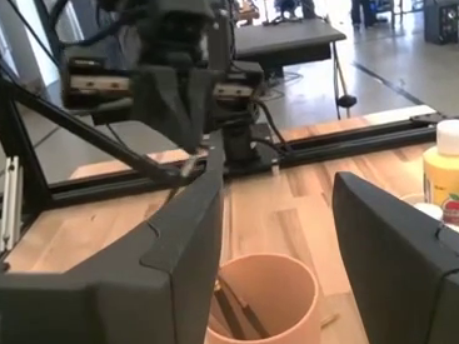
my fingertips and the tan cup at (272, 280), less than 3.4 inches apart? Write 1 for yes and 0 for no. 0
